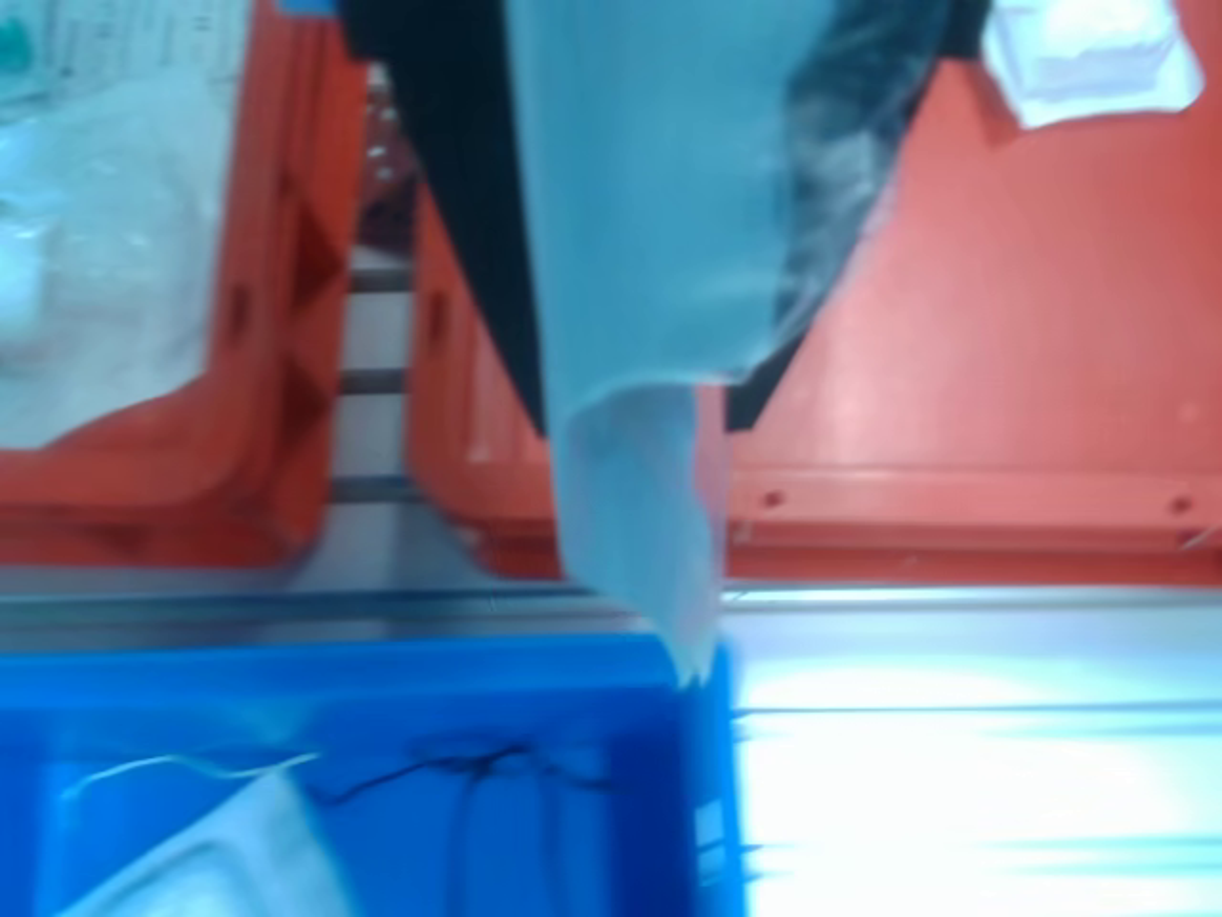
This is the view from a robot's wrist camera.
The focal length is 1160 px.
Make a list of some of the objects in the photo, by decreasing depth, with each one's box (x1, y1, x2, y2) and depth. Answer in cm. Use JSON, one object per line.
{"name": "white plastic package", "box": [983, 0, 1205, 128], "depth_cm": 40.8}
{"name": "white plastic package", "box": [0, 73, 233, 449], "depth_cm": 40.1}
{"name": "red plastic bin", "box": [409, 0, 1222, 585], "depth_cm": 39.0}
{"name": "white plastic package", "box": [0, 208, 52, 365], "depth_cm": 37.7}
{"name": "black cable", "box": [307, 741, 613, 917], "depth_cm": 35.8}
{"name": "blue plastic bin", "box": [0, 636, 745, 917], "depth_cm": 34.9}
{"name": "white plastic package", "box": [61, 774, 355, 917], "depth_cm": 34.7}
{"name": "red plastic bin", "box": [0, 0, 367, 565], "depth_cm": 31.4}

